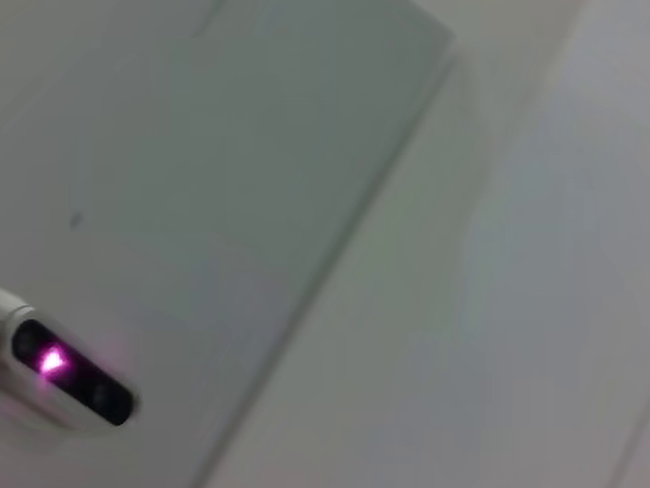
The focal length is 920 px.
Question: Say the depth of the pale table seen at <258, 225>.
1: 59 centimetres
2: 275 centimetres
3: 128 centimetres
Answer: 3: 128 centimetres

Question: Which has more distance from the camera: the spot at <327, 37> or the spot at <586, 257>?
1: the spot at <327, 37>
2: the spot at <586, 257>
Answer: 1: the spot at <327, 37>

Question: From this vantage point, how far off is the spot at <75, 167>?
1: 121 centimetres
2: 176 centimetres
Answer: 1: 121 centimetres

Question: i need the depth for the spot at <123, 183>
1: 122 centimetres
2: 179 centimetres
Answer: 1: 122 centimetres

Question: Is the spot at <351, 479> farther from the camera than the spot at <189, 167>?
1: Yes
2: No
Answer: 2: No

Question: How far away from the viewer does the spot at <588, 5> sit?
1: 104 centimetres
2: 58 centimetres
Answer: 1: 104 centimetres

